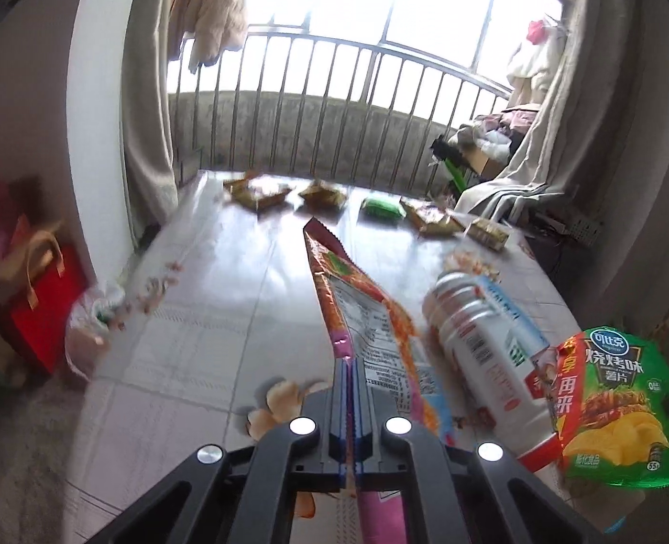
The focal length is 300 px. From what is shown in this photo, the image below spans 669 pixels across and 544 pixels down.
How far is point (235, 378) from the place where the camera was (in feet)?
0.701

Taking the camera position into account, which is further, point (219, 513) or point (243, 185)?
point (243, 185)

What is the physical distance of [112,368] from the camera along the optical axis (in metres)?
0.188

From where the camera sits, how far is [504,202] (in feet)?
3.009

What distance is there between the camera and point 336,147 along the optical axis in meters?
1.989

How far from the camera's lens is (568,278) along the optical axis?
3.317 ft

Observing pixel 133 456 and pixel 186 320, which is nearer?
pixel 133 456

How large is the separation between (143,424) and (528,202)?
1.199 m

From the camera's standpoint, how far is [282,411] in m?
0.199

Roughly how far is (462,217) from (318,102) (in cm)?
161.7

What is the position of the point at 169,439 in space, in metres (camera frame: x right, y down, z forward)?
(-0.118, 0.114, 0.158)

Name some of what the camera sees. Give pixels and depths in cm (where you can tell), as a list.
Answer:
- red cap (540, 454): 15.0 cm
- red bag (47, 311)
- table (228, 301): 28.1 cm
- white plastic bag (90, 326): 63.9 cm
- green chip bag (621, 406)

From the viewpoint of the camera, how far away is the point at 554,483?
0.155 m

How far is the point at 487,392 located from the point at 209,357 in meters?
0.231

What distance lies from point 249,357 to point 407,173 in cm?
215.6

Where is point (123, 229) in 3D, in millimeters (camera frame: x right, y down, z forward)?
(-828, -187, 933)

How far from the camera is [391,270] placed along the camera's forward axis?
37.7cm

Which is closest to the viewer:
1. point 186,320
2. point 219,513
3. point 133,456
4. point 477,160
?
point 219,513
